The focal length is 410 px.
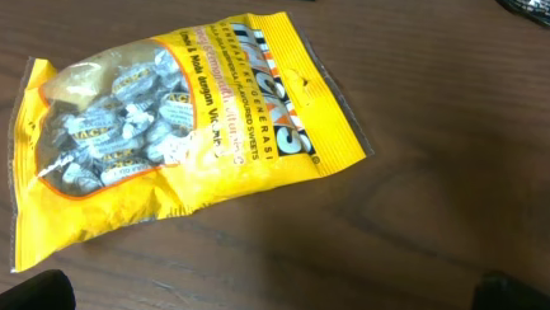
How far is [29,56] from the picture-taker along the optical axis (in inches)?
9.85

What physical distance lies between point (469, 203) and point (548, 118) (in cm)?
6.7

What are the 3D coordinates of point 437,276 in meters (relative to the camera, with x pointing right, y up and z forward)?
(0.076, -0.057, 0.193)

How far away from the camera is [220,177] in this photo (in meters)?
0.19

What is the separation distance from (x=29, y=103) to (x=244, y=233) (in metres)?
0.12

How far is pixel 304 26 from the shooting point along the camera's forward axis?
0.25 m

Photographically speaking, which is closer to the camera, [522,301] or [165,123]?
[522,301]

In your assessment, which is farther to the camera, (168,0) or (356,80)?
(168,0)

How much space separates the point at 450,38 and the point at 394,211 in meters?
0.11

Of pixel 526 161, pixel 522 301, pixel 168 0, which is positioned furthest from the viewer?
pixel 168 0

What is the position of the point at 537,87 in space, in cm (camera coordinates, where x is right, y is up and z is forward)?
(14.5, 3.7, 22.6)

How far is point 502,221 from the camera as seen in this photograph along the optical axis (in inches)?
7.89

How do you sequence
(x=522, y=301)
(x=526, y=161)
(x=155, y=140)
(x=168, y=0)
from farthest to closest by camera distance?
(x=168, y=0) → (x=526, y=161) → (x=155, y=140) → (x=522, y=301)

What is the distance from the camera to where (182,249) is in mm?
203

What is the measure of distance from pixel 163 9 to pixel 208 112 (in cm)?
10.9

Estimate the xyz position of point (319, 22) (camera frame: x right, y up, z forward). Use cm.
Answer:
(2.7, 8.0, 24.9)

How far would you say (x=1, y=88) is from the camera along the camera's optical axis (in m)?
0.24

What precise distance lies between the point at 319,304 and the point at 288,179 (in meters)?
0.06

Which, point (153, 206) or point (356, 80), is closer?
point (153, 206)

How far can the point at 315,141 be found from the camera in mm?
205

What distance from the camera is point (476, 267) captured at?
193mm

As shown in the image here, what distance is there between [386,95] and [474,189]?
0.219ft

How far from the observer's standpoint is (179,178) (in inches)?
7.45
